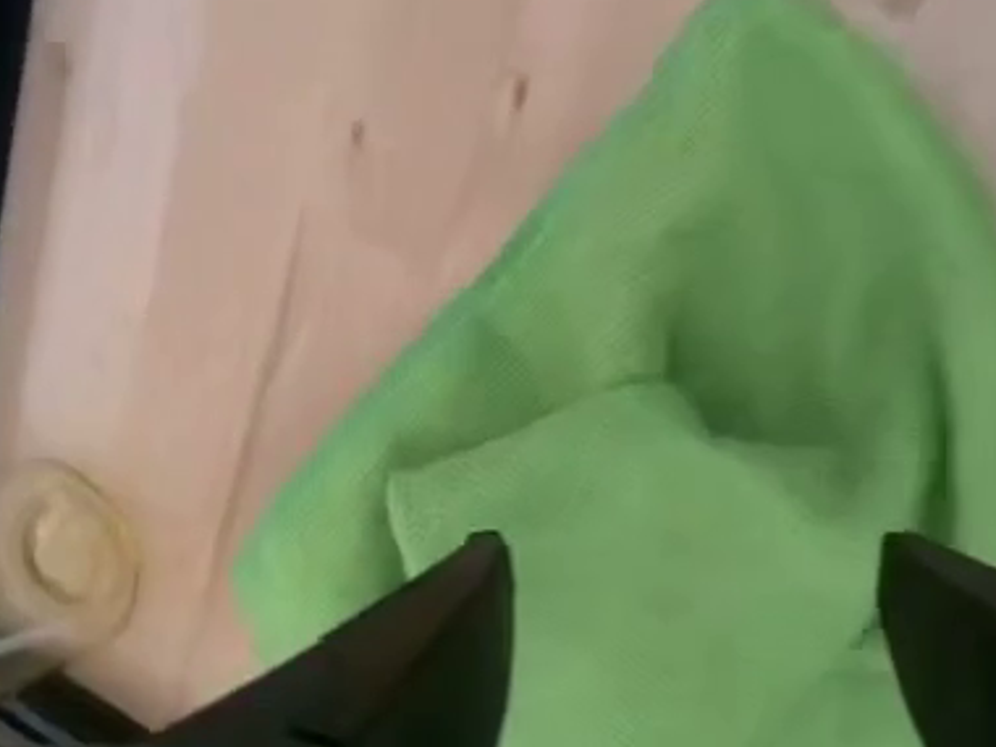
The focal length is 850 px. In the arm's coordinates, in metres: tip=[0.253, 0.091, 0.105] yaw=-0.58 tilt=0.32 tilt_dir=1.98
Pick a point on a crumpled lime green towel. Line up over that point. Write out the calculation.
Crumpled lime green towel: at (690, 486)
Spot straight below the gripper: (767, 463)
Offset right in the image ~ -0.017 m
Offset up in the image ~ -0.005 m
Image right, in the arm's axes = (cos(yaw), sin(yaw)) = (cos(-0.58), sin(-0.58)) = (0.836, -0.548)
Image up, in the arm's axes = (-sin(yaw), cos(yaw)) = (0.548, 0.836)
Move = offset right * image right + offset up * image up = -0.017 * (0.836, -0.548) + (-0.005) * (0.548, 0.836) = (-0.017, 0.005) m
Target = tip + move = (0.253, 0.091) + (-0.017, 0.005) = (0.236, 0.096) m
Length of the move = sqrt((-0.017)**2 + 0.005**2) = 0.018 m
Already lined up (within 0.02 m)? 0.018 < 0.02, so yes
